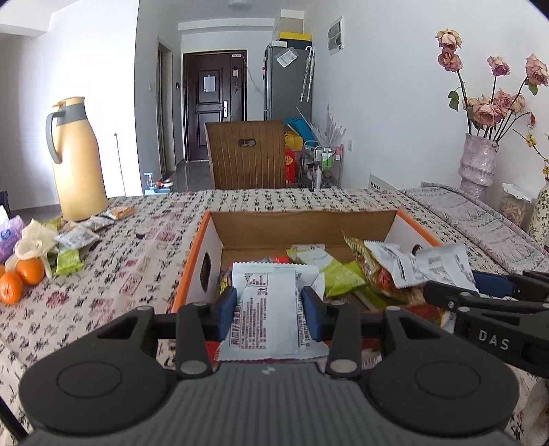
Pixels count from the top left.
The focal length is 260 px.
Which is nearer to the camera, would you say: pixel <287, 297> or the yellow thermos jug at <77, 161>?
pixel <287, 297>
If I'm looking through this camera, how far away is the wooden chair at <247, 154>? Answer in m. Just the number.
1.180
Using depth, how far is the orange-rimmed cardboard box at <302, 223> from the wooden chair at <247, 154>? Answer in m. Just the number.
0.865
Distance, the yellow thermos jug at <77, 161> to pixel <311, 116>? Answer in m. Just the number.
2.837
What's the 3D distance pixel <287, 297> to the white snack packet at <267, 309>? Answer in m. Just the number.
0.013
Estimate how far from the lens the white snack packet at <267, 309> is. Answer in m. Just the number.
0.131
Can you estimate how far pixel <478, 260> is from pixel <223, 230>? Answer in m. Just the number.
0.489
